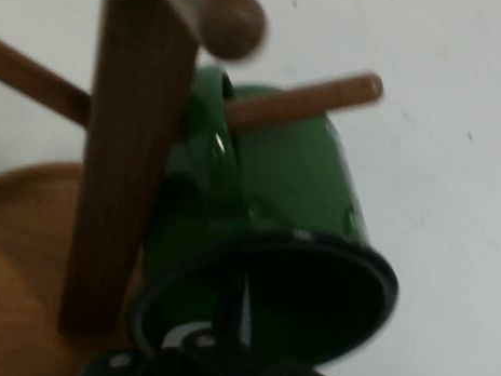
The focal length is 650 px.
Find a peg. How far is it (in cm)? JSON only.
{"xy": [308, 98], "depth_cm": 18.3}
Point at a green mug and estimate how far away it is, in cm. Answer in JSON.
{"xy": [289, 182], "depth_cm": 19.5}
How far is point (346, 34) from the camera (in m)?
0.47
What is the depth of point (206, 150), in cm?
18.2
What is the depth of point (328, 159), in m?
0.21
